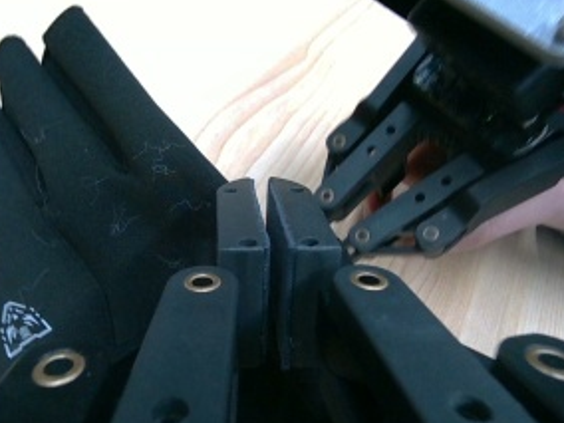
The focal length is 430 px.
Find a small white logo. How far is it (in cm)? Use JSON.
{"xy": [26, 328], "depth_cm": 14.7}
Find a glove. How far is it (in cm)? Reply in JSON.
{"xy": [72, 195], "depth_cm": 18.9}
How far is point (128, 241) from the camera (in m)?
0.184
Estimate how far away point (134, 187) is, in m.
0.199
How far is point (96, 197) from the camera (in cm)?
19.1
